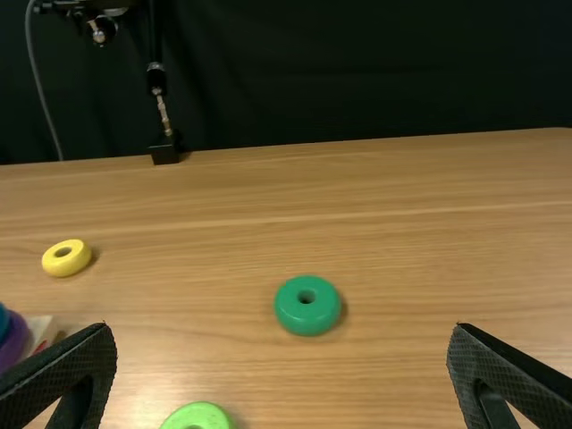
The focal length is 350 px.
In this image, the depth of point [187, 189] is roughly 52 cm.
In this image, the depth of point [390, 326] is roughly 29 cm.
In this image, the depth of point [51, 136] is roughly 74 cm.
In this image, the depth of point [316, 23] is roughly 62 cm.
